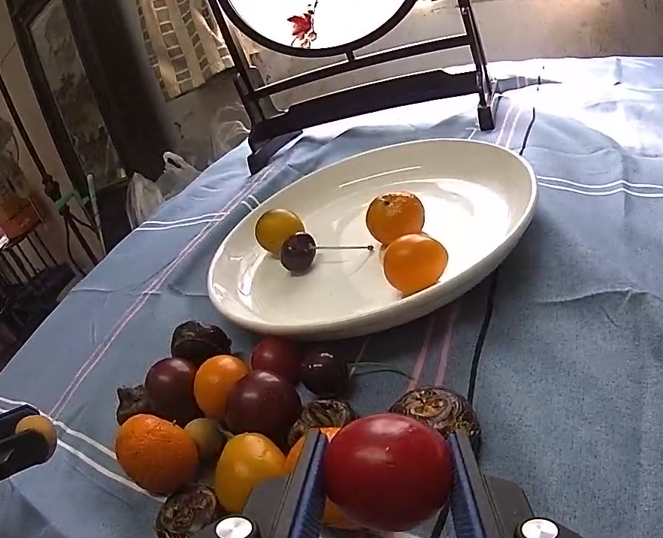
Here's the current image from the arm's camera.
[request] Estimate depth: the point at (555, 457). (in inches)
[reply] 6 in
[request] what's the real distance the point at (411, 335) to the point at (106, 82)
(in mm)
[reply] 1694 mm
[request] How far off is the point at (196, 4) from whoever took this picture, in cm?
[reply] 122 cm
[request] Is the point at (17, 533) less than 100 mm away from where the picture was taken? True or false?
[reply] False
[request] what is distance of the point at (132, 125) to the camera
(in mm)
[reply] 1609 mm
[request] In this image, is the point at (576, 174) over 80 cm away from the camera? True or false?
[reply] False
